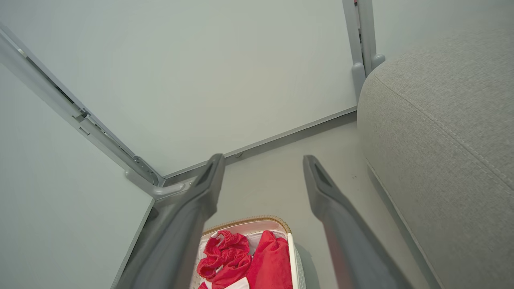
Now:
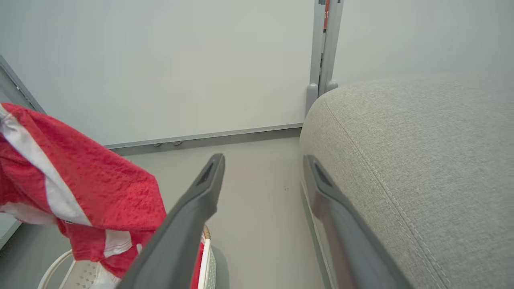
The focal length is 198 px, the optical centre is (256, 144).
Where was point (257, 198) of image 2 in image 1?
hidden
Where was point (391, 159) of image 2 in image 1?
[468, 117]
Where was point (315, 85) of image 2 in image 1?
[359, 64]
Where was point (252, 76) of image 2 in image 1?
[293, 75]
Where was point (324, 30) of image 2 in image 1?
[355, 4]
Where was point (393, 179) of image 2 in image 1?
[476, 138]
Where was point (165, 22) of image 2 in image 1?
[207, 52]
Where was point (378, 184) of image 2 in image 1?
[459, 146]
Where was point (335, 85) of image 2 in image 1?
[383, 57]
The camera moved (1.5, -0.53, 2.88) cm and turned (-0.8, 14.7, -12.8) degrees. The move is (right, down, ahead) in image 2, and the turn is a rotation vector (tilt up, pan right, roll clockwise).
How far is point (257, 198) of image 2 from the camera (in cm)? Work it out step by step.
In image 1: hidden, so can't triangulate
Estimated depth ≈ 63.1 cm
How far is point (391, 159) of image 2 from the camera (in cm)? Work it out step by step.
In image 1: (468, 117)
Lens distortion: too large to triangulate
Estimated depth ≈ 25.2 cm
